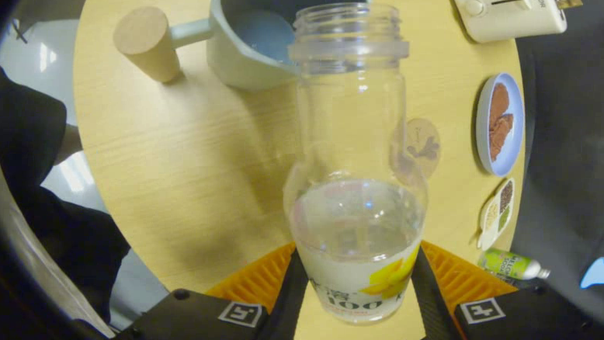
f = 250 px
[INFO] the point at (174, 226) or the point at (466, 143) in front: point at (174, 226)
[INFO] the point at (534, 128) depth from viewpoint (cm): 53.6
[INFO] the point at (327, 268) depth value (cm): 10.3
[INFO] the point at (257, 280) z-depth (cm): 10.9
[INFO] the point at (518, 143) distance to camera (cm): 37.3
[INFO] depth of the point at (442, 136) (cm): 29.6
